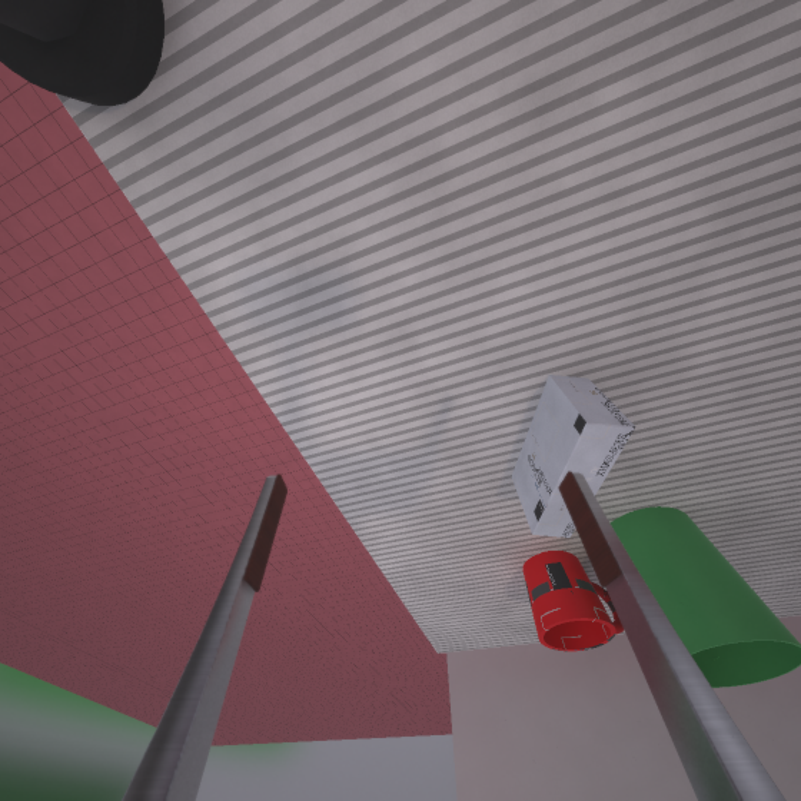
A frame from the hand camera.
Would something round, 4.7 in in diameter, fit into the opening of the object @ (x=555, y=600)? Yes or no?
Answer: No
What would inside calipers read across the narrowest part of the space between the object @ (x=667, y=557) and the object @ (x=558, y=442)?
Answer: 4.0 in
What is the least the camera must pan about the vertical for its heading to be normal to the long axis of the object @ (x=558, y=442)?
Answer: 85 deg
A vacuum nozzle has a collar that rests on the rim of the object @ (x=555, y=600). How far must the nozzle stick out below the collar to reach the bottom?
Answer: 2.4 in
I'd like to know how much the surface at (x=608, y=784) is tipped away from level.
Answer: 90 deg
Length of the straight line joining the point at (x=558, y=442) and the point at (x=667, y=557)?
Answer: 6.8 in
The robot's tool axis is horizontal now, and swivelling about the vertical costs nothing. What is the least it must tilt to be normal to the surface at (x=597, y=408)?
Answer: 0 deg
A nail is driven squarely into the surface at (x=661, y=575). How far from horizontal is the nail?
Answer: 0 deg
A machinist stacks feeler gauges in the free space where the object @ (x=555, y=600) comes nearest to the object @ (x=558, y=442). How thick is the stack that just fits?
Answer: 4.4 in
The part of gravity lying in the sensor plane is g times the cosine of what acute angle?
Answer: 58 deg
